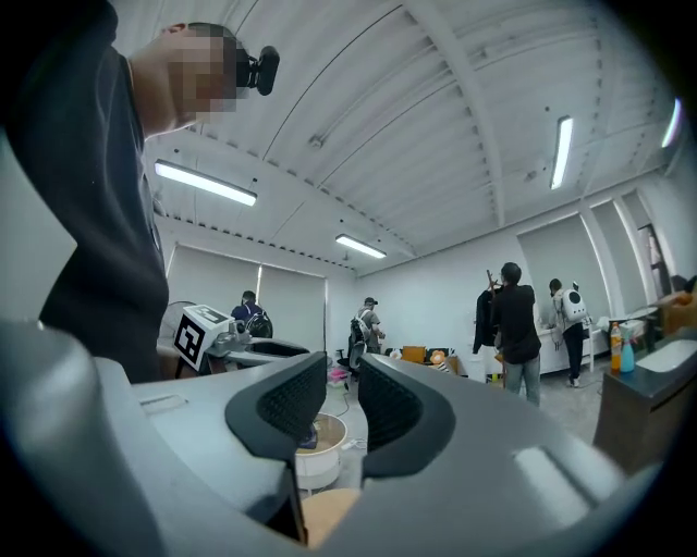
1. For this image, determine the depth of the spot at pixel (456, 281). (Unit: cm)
around 296.9 centimetres
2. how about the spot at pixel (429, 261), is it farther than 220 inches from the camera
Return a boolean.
false
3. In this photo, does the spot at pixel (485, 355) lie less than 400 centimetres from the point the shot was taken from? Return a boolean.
true
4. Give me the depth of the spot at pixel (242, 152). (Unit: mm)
around 1305 millimetres
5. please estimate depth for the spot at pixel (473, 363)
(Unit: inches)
around 87.1 inches
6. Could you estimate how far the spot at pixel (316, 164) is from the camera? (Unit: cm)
around 161.5 centimetres
